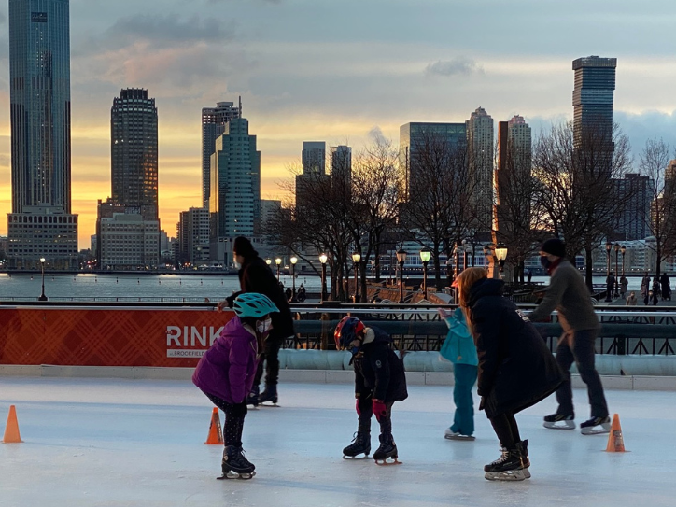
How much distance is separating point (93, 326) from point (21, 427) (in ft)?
15.3

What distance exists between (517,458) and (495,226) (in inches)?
1938

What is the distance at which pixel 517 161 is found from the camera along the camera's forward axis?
180 ft

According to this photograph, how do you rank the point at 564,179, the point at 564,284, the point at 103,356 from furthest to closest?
the point at 564,179
the point at 103,356
the point at 564,284

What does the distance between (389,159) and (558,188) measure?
1430 cm

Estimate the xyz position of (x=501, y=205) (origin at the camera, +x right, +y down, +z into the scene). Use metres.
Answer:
(8.19, -2.38, 51.17)

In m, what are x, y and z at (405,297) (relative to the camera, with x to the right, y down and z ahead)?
(3.31, 2.15, 50.02)

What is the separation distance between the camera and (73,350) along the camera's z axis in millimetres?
14422

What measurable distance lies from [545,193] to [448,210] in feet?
16.3

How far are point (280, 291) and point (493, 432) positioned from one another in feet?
8.65

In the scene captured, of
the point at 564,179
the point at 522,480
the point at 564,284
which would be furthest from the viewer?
the point at 564,179

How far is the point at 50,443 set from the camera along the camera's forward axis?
8891 mm

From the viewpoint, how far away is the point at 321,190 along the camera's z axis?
55368 mm

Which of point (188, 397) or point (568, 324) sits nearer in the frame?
point (568, 324)

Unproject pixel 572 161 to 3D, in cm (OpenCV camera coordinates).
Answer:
(1071, -422, 4677)

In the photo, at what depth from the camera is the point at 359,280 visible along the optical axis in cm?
6640

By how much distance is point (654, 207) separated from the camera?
56571 mm

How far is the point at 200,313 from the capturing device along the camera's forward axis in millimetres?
14195

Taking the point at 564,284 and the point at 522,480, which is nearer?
the point at 522,480

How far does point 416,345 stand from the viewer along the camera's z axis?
47.1 feet

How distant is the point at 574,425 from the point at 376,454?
105 inches

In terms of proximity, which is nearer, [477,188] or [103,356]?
[103,356]

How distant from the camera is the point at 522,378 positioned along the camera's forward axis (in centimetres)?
720
